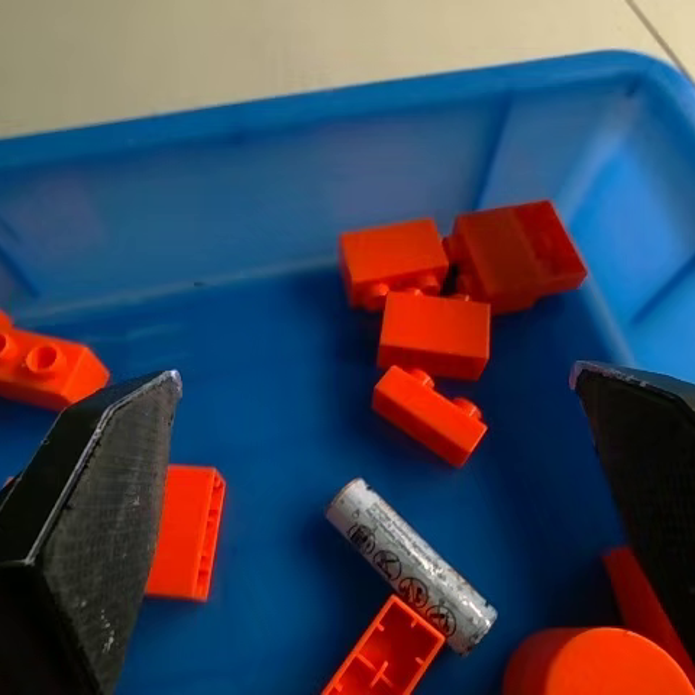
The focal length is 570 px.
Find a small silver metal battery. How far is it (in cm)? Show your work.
Location: (414, 565)
Edge pixels: (338, 494), (482, 637)
Size in pixels = sqrt((482 - 338)^2 + (637 - 494)^2) = 203 px
True size ≈ 4.7 cm
Distance from the camera = focal length * true size / size in pixels = 570 * 4.7 / 203 = 13.2 cm
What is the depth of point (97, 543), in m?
0.067
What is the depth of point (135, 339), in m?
0.187
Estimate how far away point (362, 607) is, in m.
0.149
